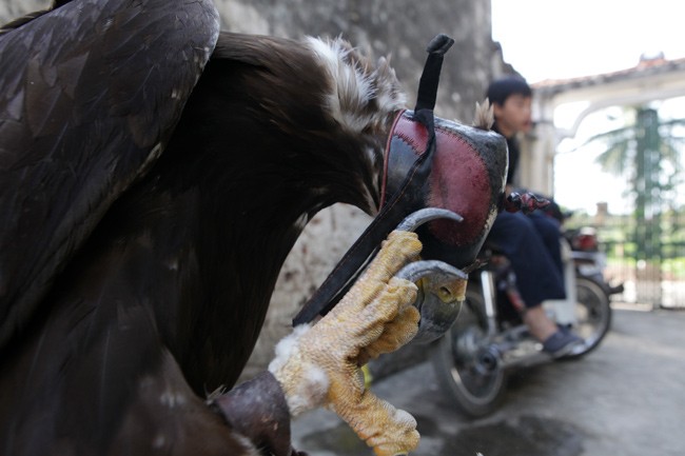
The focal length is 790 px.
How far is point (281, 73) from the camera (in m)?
1.593
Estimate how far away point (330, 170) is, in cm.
167.9
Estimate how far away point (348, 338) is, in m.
1.447
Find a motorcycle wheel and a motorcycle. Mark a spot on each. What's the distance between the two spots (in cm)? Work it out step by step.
Motorcycle wheel: pixel (469, 361), depth ≈ 355.6 cm
Motorcycle: pixel (505, 330), depth ≈ 394.0 cm
Offset across the image ≈ 25.7 cm
Depth offset = 394.0 − 355.6 = 38.4 cm
Total distance = √(offset across the image² + depth offset²) = √(25.7² + 38.4²) = 46.2 cm
